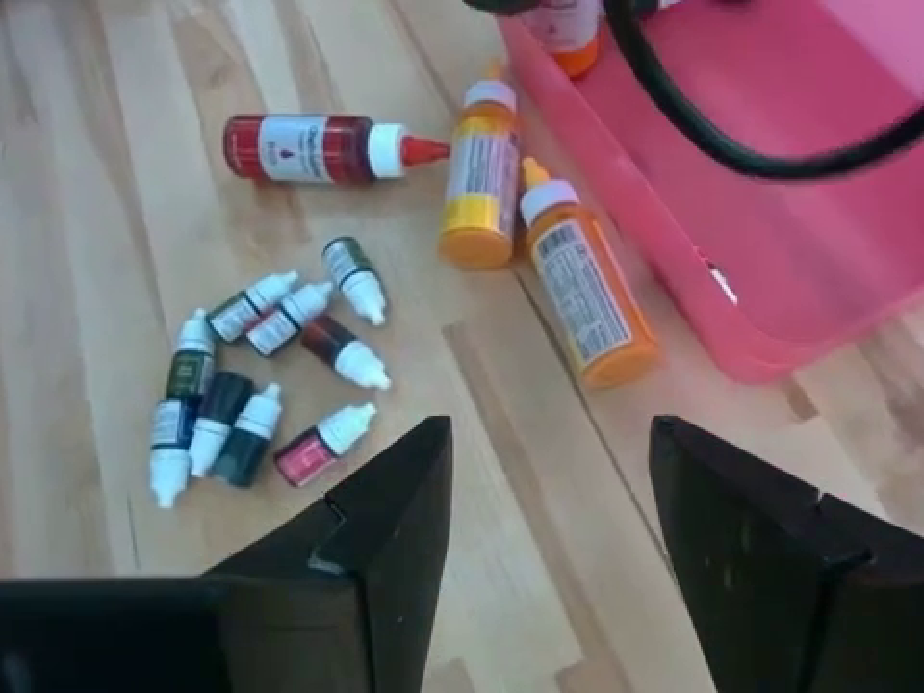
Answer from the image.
From what you can see on screen, is the dark food coloring bottle seen at x=326, y=441 up or down from the red bottle seen at x=347, y=151?
Answer:
down
For the orange bottle seen at x=613, y=343, the stationary target, which direction must the red bottle seen at x=347, y=151 be moved horizontally in the image?
Answer:
right
Based on the image, is the orange bottle seen at x=613, y=343 less than 6.2 cm across?
Answer:
Yes
Does the orange bottle seen at x=613, y=343 appear to the left or to the right of the dark food coloring bottle seen at x=326, y=441 in the frame?
Answer:
right
If the orange bottle seen at x=613, y=343 were slid to the red bottle seen at x=347, y=151, which way would it move in the image, down or up?
Answer:
up
